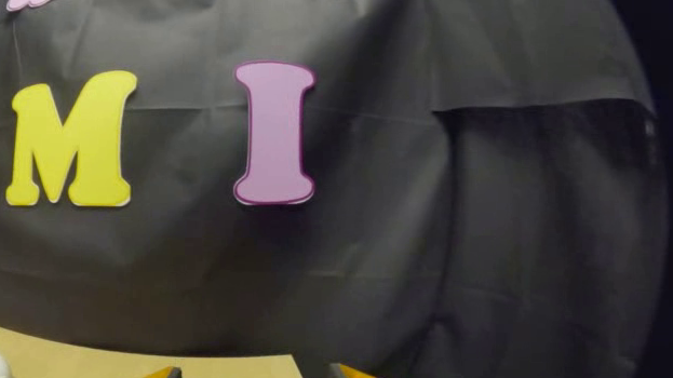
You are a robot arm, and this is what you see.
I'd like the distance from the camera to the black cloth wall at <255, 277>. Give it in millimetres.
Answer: 660 millimetres
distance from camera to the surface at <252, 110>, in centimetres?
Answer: 63.4 centimetres
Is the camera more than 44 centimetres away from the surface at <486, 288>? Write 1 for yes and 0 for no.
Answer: 1
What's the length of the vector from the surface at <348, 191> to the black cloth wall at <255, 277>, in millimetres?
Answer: 287 millimetres
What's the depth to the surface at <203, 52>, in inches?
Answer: 25.1 inches
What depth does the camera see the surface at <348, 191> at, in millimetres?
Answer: 745 millimetres
